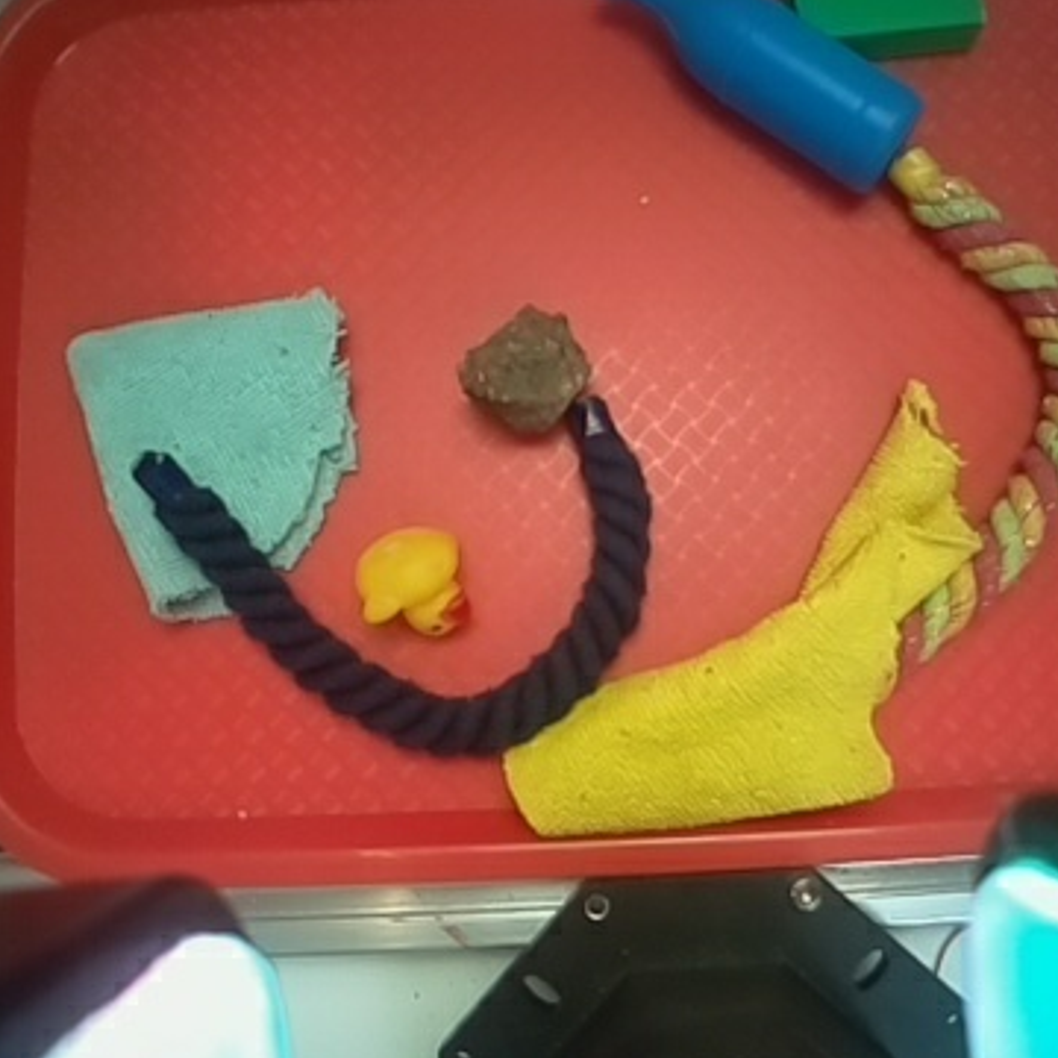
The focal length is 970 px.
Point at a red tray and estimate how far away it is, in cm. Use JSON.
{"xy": [36, 762], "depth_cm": 29.2}
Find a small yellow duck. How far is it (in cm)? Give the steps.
Location: (409, 586)
Endpoints: (357, 581), (459, 581)
Apparent span = 459 - 357 = 102 px
True span ~ 3.1 cm
Distance = focal length * true span / apparent span = 970 * 3.1 / 102 = 29.5 cm
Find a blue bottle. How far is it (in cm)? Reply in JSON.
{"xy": [753, 60], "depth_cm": 29.3}
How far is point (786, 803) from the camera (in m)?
0.278
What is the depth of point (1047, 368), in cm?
30.6
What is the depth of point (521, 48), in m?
0.315
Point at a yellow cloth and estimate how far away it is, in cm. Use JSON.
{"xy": [753, 686], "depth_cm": 27.6}
